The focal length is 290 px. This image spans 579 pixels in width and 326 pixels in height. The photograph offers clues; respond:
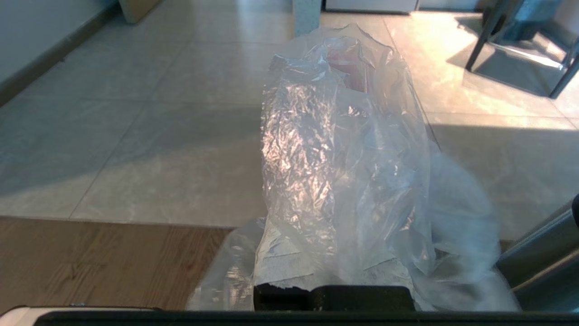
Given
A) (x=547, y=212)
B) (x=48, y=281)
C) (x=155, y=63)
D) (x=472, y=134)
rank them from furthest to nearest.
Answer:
(x=155, y=63) > (x=472, y=134) > (x=547, y=212) > (x=48, y=281)

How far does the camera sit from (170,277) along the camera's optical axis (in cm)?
75.6

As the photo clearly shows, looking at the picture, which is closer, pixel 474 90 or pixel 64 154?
pixel 64 154

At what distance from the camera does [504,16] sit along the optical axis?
1.628 meters

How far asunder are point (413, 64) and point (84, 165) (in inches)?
62.02

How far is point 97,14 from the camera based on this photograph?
5.847 ft

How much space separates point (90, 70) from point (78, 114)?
1.263 ft

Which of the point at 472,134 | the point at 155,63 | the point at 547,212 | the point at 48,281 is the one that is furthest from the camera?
the point at 155,63

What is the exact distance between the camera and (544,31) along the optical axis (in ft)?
6.108

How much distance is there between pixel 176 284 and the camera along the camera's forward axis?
0.744 meters

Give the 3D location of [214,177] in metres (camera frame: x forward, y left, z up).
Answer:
(0.989, 0.250, -0.036)

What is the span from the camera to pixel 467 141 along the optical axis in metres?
1.132

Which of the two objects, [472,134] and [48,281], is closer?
[48,281]

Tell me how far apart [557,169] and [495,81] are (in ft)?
1.978

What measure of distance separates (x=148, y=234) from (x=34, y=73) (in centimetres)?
115.9

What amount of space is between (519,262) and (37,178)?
141.0 centimetres

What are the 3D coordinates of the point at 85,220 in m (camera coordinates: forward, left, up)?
(0.869, 0.605, -0.159)

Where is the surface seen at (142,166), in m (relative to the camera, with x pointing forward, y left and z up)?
(1.022, 0.510, 0.001)

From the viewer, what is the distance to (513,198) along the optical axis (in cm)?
95.1

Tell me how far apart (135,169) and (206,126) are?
1.013 ft

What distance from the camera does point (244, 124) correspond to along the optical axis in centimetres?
118.5

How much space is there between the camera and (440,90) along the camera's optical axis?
1.384 m

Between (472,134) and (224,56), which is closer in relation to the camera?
(472,134)
